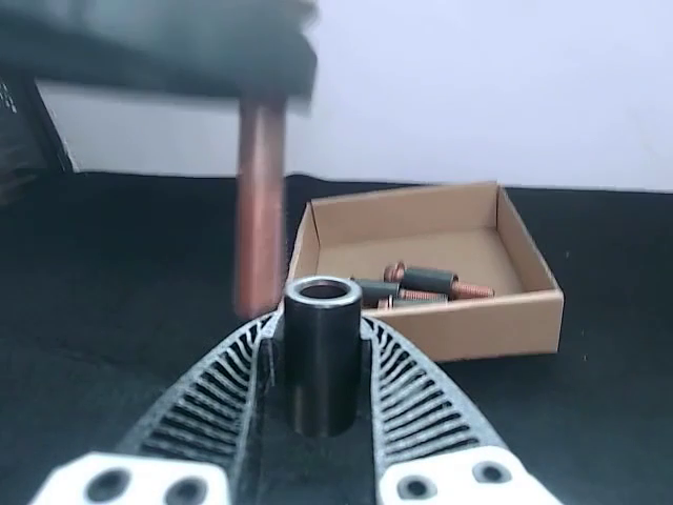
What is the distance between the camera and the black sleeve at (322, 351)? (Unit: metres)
0.113 metres
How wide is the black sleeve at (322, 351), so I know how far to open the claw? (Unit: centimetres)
1.9 centimetres
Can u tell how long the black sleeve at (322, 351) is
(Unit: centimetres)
4.1 centimetres
